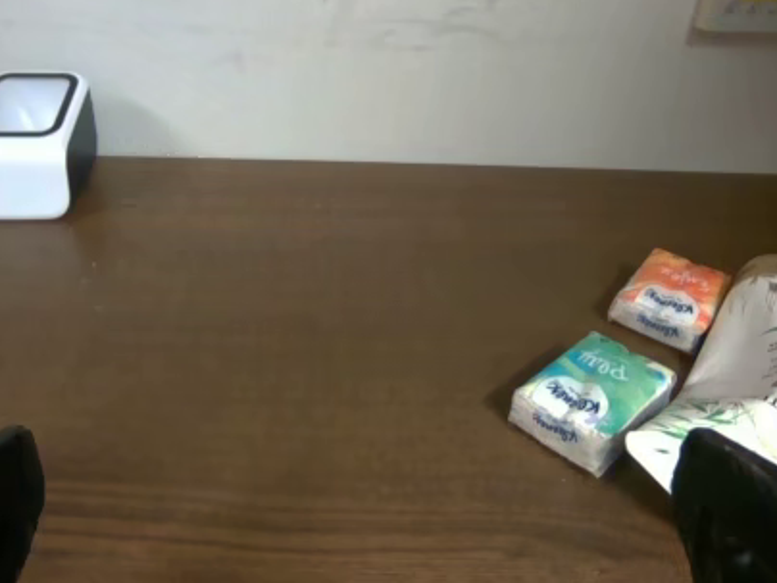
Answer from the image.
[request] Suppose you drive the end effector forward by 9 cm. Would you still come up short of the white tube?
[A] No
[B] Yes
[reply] [B]
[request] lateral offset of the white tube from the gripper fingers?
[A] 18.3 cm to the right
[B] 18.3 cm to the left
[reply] [A]
